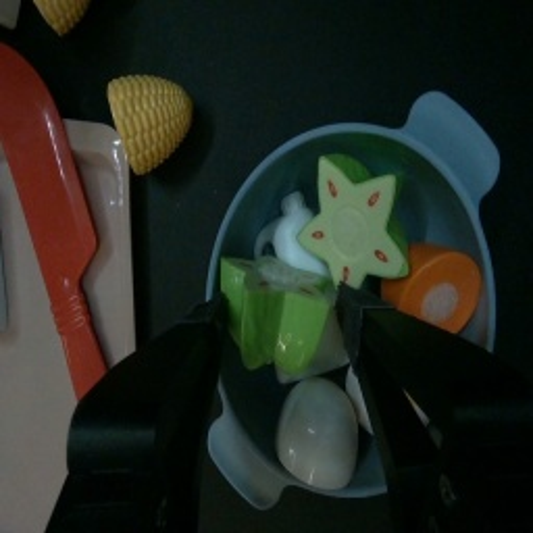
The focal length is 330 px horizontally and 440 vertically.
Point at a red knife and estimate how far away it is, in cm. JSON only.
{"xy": [63, 209], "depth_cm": 18.9}
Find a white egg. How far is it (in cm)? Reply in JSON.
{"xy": [315, 427], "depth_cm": 13.6}
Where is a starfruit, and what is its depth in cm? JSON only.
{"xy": [352, 219], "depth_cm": 13.9}
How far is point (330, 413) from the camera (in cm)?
13.7
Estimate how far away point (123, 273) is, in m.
0.190
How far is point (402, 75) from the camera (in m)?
0.174
